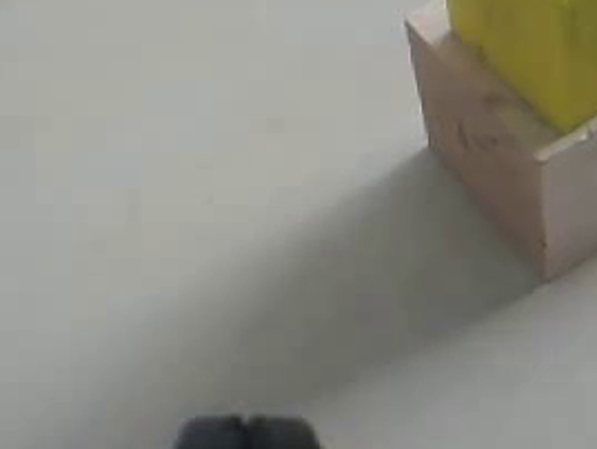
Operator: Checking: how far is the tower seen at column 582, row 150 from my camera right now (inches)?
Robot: 13.9 inches
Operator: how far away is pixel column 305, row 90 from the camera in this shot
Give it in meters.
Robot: 0.486 meters
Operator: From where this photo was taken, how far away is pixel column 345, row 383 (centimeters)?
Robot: 40.8 centimeters
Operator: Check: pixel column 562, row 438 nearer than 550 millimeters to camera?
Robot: yes
